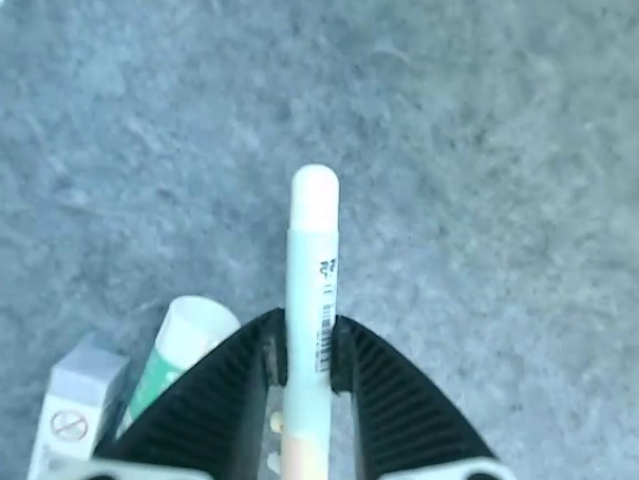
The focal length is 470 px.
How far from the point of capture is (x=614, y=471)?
162 millimetres

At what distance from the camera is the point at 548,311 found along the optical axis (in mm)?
145

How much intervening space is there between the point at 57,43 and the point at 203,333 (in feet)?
0.269

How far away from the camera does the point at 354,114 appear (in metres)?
0.128

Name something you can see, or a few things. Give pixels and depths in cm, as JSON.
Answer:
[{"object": "white pen", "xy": [314, 225], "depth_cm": 11.6}, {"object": "small white box", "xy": [70, 423], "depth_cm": 13.5}]

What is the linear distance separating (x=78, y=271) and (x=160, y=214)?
29 millimetres

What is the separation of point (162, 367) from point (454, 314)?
0.279 ft

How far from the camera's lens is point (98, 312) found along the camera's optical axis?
14.2cm

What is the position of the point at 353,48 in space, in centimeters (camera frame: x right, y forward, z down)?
(0.9, 12.3, -5.0)

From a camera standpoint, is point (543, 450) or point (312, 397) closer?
point (312, 397)

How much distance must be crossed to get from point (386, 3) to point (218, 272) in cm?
8.5

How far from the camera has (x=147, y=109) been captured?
127 millimetres

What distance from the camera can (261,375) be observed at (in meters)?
0.108

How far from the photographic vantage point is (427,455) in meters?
0.081

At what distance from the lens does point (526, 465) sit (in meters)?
0.161

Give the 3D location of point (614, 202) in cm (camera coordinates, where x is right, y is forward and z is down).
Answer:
(8.5, 13.6, -1.1)
